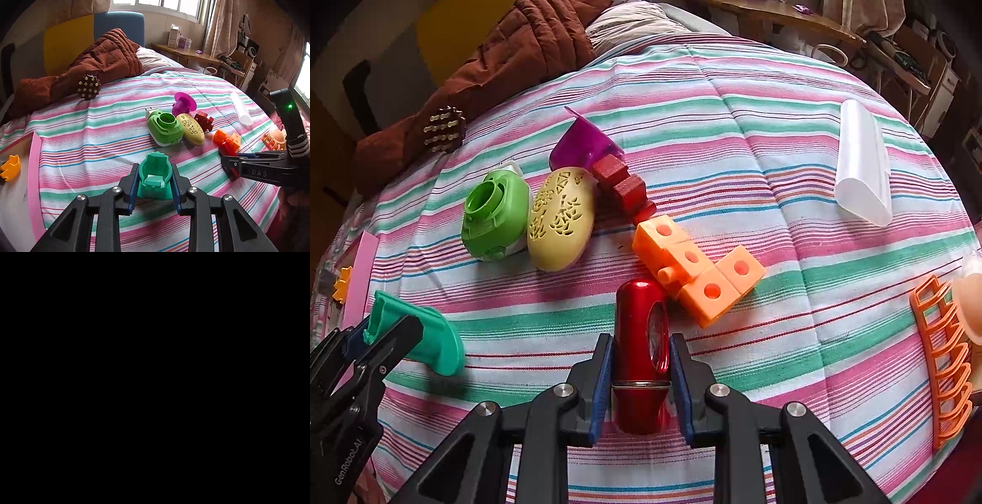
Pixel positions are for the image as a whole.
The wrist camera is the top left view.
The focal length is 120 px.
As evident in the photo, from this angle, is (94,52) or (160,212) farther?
(94,52)

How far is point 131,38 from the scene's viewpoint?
0.633m

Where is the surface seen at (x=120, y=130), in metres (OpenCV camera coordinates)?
(-0.061, -0.010, 0.212)

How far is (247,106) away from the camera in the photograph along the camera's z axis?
358mm

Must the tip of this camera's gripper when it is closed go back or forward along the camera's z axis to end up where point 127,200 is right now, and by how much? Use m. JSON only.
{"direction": "back", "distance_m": 0.063}

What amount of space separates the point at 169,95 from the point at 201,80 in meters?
0.221

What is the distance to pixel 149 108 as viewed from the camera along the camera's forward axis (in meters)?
0.261

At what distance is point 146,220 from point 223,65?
1743 mm

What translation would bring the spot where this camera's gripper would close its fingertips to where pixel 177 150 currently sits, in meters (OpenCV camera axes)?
(0.039, -0.010, 0.068)

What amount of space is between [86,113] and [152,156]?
201 mm

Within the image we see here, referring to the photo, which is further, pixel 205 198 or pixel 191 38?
pixel 191 38

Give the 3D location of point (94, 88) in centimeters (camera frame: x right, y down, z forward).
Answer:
(-14.5, -11.5, 25.0)

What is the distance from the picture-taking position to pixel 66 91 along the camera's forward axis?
0.817 feet

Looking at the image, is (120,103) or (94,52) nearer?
(120,103)

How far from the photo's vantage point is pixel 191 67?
0.855 metres

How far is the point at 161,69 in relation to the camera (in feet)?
1.380

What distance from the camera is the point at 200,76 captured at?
449mm

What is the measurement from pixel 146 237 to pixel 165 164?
96 mm

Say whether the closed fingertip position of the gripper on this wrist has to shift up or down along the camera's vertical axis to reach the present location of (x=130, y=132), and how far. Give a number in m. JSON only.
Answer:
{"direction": "up", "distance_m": 0.039}

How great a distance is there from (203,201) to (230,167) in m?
0.130

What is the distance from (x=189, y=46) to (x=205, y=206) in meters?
1.454

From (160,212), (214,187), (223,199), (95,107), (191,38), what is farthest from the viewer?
(191,38)

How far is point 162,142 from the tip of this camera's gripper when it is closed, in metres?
0.058

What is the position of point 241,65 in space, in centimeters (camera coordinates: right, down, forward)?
(136.0, -108.4, 122.9)

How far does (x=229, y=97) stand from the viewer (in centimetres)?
36.5

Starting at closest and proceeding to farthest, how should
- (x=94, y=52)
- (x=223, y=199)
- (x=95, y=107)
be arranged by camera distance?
(x=223, y=199), (x=95, y=107), (x=94, y=52)

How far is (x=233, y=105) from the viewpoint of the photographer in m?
0.332
